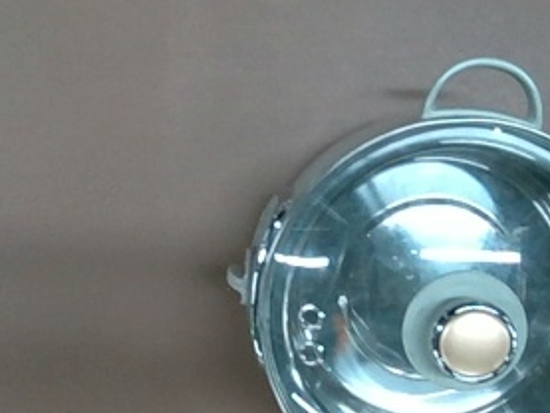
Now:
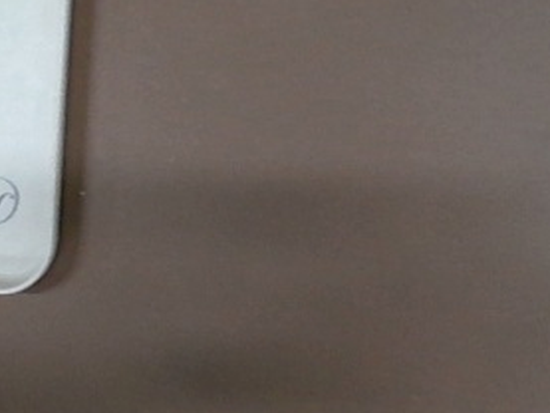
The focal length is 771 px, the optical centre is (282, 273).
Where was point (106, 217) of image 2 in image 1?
out of view
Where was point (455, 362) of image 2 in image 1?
[114, 162]
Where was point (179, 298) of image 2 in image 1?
out of view
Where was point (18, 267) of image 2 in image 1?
out of view
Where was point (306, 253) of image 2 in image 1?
[14, 92]
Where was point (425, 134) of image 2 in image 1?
[88, 11]
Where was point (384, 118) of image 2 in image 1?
[61, 0]
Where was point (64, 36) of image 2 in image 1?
out of view
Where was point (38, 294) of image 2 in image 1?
out of view
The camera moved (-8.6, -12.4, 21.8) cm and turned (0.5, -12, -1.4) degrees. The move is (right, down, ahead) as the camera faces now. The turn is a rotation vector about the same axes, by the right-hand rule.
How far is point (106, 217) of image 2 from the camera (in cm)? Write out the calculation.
In image 1: out of view, so can't triangulate
Depth: about 41.1 cm
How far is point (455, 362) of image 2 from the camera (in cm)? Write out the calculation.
In image 1: (114, 162)
Lens distortion: small
Corrected for the turn = (114, 162) rotated by (-0.5, 12, 1.4) degrees = (281, 169)
Parallax in y = 169 - 362 = -193 px
Pixels from centre = 169 - 273 = -104 px
Depth = (focal length * move down - pixels from centre * move ahead) / parallax = (771 * (-12.4) - (-104) * 21.8) / (-193) = (-9560.4 - (-2267.2)) / (-193) = -7293.2 / (-193) = 37.8 cm
